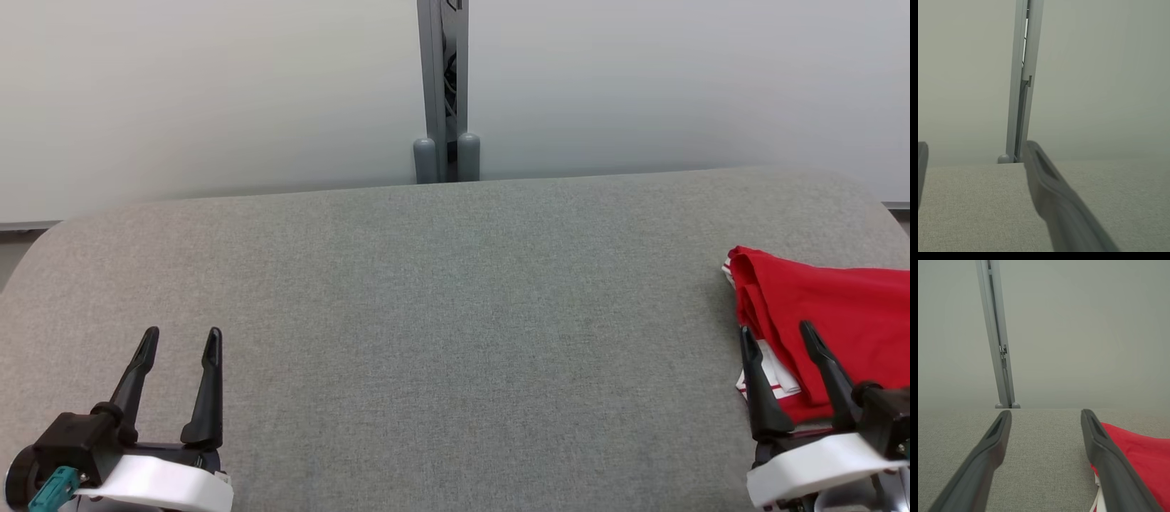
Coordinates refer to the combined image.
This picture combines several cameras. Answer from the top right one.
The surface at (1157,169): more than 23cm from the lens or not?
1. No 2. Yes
2
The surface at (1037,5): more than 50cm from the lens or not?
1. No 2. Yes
2
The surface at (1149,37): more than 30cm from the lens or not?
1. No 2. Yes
2
